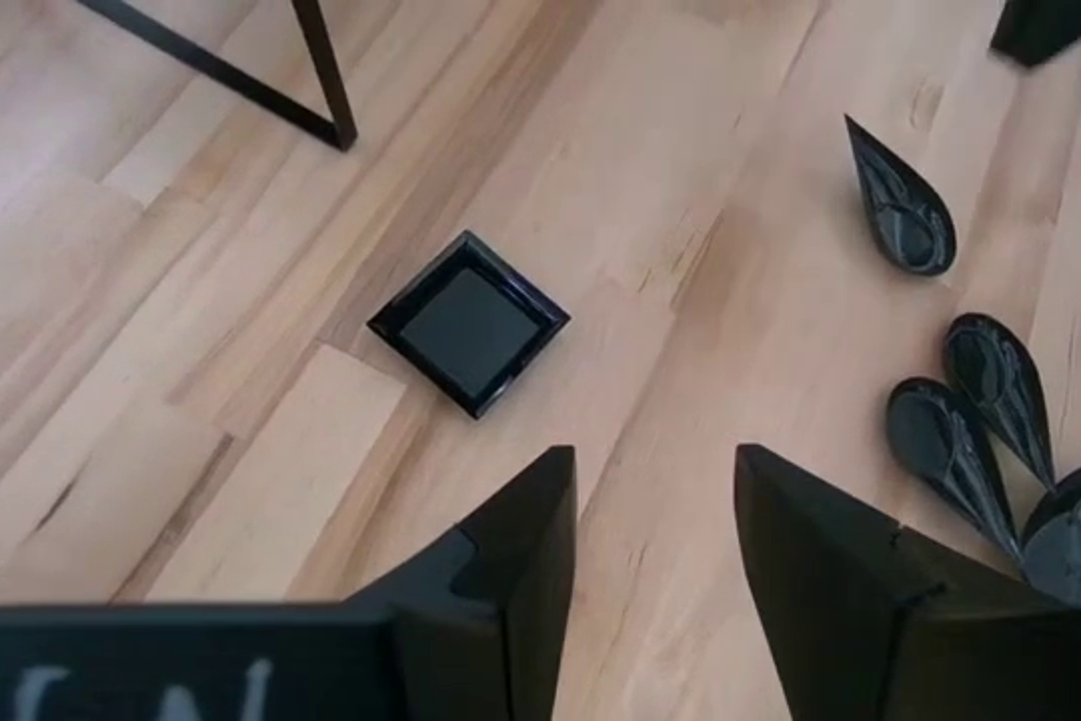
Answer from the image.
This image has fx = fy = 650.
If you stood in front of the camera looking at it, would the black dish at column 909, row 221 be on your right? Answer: no
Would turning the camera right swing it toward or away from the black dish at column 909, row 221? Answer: toward
